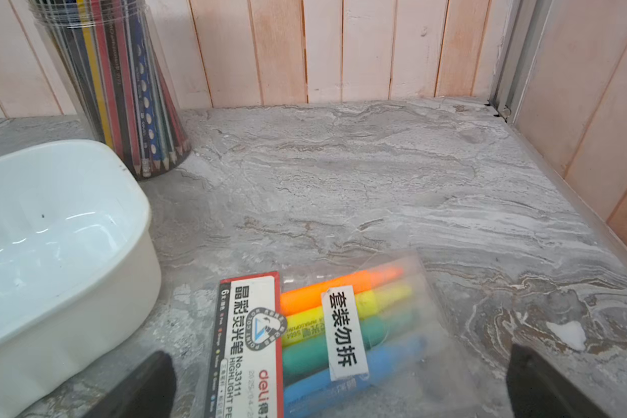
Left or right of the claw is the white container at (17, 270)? left
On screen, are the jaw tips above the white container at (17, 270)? no
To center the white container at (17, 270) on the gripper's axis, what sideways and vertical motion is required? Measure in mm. 228 left; 81 down
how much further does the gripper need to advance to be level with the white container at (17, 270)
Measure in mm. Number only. 130
